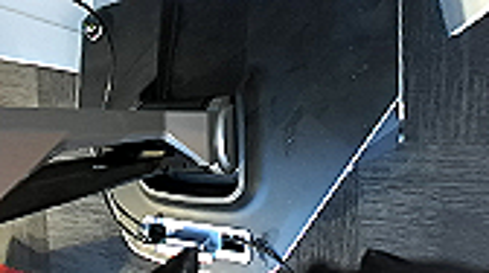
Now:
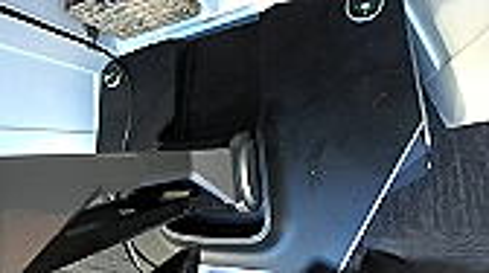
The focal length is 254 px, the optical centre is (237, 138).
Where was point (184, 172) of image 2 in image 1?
[158, 133]
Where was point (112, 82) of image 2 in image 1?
[92, 35]
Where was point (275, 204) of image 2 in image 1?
[248, 168]
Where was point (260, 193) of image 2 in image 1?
[236, 156]
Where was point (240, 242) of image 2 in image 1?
[213, 201]
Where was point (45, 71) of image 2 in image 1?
[21, 16]
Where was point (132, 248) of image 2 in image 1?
[111, 200]
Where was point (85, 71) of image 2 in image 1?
[67, 20]
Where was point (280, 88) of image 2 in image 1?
[265, 53]
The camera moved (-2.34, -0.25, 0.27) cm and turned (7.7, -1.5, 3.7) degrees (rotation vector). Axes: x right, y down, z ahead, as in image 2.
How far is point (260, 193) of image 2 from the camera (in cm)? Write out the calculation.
Same point in image 1: (236, 156)
Lens distortion: small
Corrected for the turn = (236, 156) rotated by (-7.7, 1.5, -3.7) degrees = (245, 191)
Shift in x = 245 - 260 = -15 px
Pixels from centre = 245 - 237 = 8 px
Depth = (focal length × move right - pixels from centre × move ahead) / shift = (254 × (-2.34) - 8 × 0.27) / (-15) = (-594.36 - 2.16) / (-15) = -596.52 / (-15) = 39.8 cm
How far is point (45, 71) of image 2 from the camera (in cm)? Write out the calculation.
Same point in image 1: (21, 16)
Lens distortion: small
Corrected for the turn = (21, 16) rotated by (-7.7, 1.5, -3.7) degrees = (36, 70)
Shift in x = 36 - 45 = -9 px, too small to triangulate
Depth ≈ 67.7 cm
